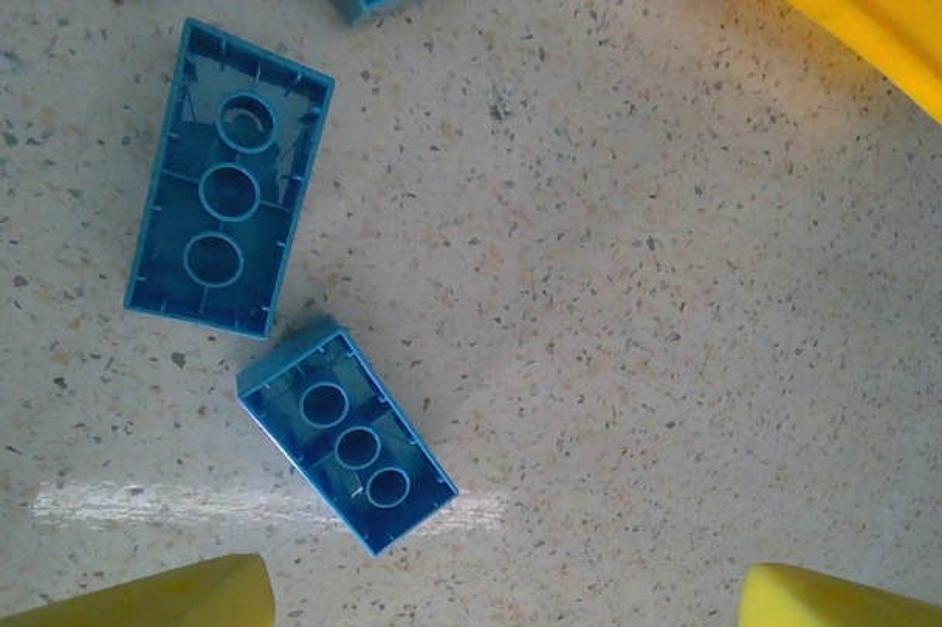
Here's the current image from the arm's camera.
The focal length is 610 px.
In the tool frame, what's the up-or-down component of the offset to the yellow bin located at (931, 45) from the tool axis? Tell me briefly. Around 7.9 centimeters up, I think.
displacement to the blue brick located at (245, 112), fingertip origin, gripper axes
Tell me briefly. About 6.0 centimeters to the left, 6.3 centimeters up and 8.1 centimeters forward.
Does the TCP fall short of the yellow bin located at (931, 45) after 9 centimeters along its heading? yes
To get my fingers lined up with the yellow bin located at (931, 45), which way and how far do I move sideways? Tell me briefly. Just about 13.7 centimeters to the right.
